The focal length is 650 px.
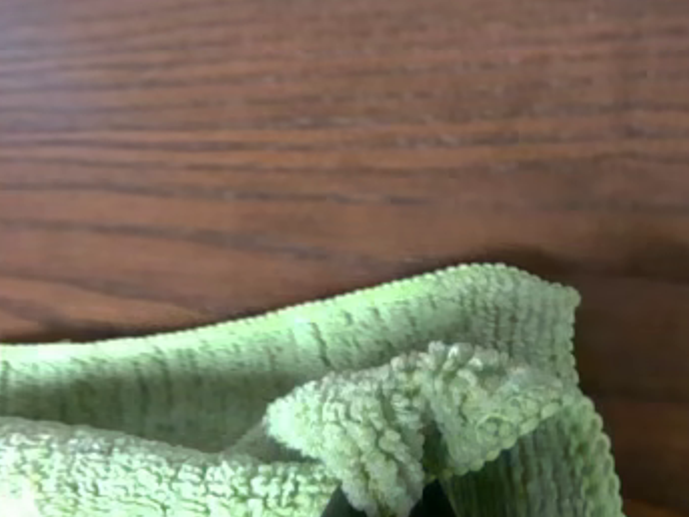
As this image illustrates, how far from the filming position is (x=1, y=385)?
0.174m

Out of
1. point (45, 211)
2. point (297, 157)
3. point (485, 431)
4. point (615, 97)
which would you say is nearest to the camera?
point (485, 431)

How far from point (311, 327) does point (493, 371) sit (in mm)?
66

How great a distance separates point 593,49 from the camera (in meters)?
0.149

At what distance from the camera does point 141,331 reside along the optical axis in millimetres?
172

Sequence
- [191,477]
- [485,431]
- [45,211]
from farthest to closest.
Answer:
[45,211] > [191,477] > [485,431]

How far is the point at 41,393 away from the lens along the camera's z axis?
169 millimetres

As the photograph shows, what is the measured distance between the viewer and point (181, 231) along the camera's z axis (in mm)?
176

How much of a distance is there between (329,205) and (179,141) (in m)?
0.052

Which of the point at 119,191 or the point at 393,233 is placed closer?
the point at 393,233

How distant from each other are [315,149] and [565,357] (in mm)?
81

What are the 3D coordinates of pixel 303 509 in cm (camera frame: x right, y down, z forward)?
(-0.7, 4.1, 10.6)

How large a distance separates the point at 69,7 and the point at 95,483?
6.16 inches

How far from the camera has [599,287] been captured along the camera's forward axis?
0.439 feet

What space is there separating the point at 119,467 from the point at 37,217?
0.312 ft

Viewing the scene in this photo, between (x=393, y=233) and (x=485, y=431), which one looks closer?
(x=485, y=431)

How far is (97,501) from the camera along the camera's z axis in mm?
134

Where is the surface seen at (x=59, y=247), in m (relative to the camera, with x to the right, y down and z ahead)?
(-0.081, -0.003, 0.190)

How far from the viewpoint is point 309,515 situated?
10.6cm

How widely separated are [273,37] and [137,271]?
7.4cm

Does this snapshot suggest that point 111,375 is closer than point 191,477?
No

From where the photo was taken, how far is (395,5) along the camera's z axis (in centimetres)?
17.2

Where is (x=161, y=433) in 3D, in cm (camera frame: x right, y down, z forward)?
(-4.2, 4.1, 15.3)
